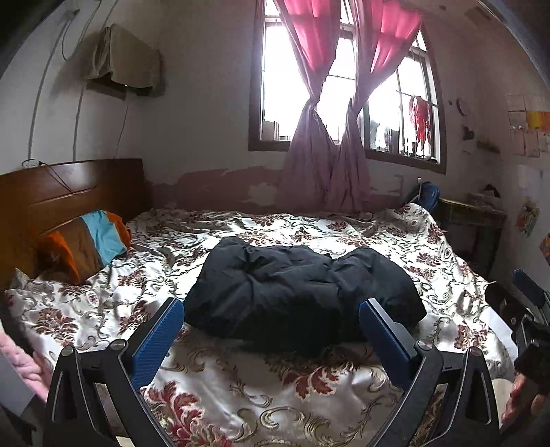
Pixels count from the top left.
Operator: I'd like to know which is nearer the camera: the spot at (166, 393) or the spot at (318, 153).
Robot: It looks like the spot at (166, 393) is nearer.
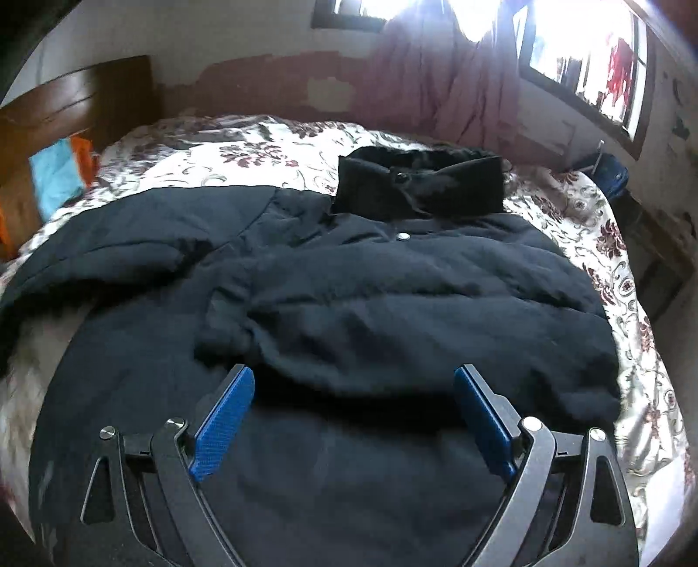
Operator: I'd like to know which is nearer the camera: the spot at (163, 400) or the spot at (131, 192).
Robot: It looks like the spot at (163, 400) is nearer.
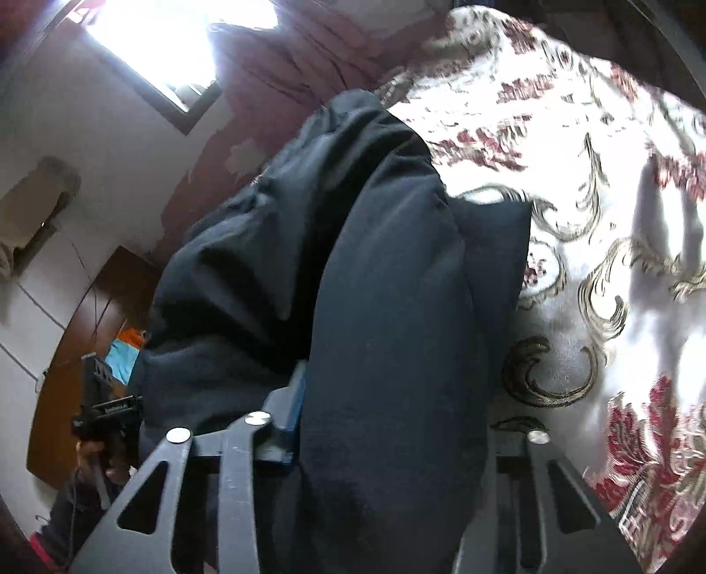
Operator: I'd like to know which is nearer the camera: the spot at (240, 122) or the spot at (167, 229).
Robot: It looks like the spot at (240, 122) is nearer.
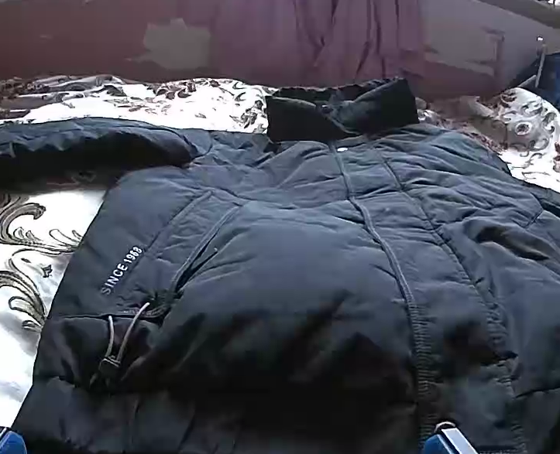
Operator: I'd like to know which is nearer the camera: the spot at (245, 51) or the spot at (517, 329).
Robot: It looks like the spot at (517, 329) is nearer.
